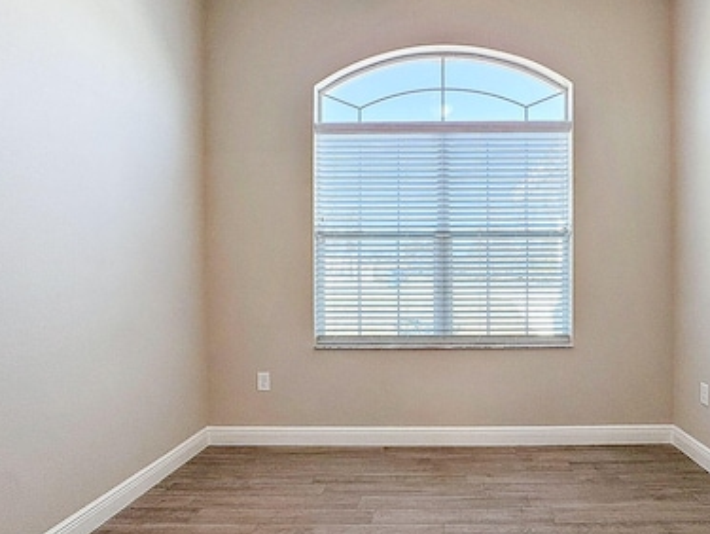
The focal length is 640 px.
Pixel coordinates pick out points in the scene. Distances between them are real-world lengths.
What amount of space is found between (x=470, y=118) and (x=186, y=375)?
2.28m

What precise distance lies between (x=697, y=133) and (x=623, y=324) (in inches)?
46.9

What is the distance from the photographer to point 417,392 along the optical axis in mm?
3898

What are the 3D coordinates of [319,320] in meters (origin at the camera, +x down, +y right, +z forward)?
(0.34, -0.21, 4.03)

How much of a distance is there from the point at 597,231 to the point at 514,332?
2.63 ft

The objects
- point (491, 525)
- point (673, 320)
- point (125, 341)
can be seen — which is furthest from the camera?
point (673, 320)

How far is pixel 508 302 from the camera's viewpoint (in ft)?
12.8

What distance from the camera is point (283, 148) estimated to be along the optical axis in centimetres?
402

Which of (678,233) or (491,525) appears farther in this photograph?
(678,233)

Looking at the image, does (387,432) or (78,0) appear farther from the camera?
(387,432)

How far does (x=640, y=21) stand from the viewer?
3.70m

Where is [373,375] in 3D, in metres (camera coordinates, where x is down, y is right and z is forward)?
(0.67, 0.13, 3.94)

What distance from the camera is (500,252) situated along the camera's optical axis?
12.8 feet

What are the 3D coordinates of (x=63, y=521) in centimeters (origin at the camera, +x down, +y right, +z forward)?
(96, -108, 257)

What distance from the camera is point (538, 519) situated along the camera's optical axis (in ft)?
8.52

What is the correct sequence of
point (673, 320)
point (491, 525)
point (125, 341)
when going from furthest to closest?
point (673, 320) → point (125, 341) → point (491, 525)

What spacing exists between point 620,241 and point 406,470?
73.0 inches

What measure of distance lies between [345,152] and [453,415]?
176cm

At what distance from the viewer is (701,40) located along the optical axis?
3244 millimetres

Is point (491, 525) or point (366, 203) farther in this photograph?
point (366, 203)

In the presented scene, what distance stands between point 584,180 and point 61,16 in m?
2.78

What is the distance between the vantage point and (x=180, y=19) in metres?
3.76

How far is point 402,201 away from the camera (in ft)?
13.1
